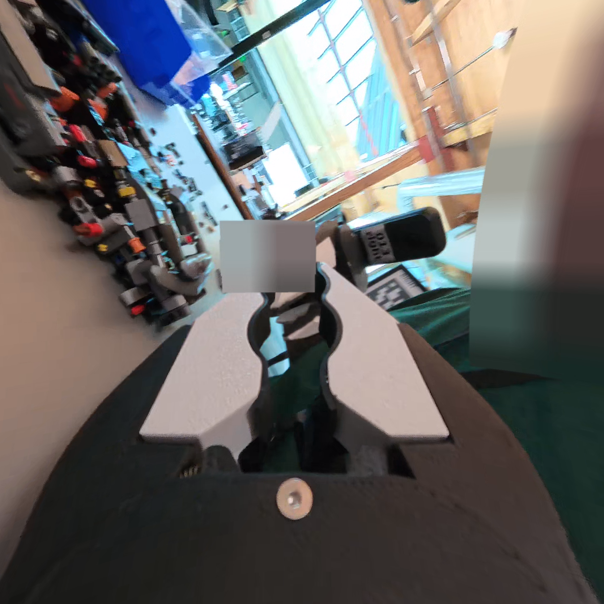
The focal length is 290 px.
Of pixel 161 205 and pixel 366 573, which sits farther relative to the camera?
pixel 161 205

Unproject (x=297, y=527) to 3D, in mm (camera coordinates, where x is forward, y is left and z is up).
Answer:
(47, 1, -35)

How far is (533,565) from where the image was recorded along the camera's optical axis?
47 millimetres

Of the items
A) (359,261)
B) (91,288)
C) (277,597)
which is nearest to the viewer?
(277,597)

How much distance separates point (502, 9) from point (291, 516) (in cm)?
419.5

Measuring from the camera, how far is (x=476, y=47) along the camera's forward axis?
3117mm

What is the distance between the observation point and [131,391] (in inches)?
2.82

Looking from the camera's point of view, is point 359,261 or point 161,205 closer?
point 161,205

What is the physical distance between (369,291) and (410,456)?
4.126ft

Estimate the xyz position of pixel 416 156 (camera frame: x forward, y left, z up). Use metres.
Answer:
(4.095, -1.605, 2.051)

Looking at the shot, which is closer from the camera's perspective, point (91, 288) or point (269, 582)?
point (269, 582)

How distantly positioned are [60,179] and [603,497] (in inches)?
13.86

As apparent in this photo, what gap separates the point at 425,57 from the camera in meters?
3.696

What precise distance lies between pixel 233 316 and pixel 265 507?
0.195 feet

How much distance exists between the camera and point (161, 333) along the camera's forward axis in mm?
198

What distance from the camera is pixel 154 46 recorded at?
0.414m

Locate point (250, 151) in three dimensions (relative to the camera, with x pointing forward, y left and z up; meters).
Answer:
(1.862, 0.339, 0.982)

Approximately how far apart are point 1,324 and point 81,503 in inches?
3.77

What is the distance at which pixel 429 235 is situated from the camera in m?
0.261

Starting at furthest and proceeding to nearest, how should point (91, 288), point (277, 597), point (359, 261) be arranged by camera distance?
1. point (359, 261)
2. point (91, 288)
3. point (277, 597)

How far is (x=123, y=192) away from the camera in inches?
6.41

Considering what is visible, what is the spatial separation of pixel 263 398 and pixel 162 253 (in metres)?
0.145

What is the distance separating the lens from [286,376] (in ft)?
1.013
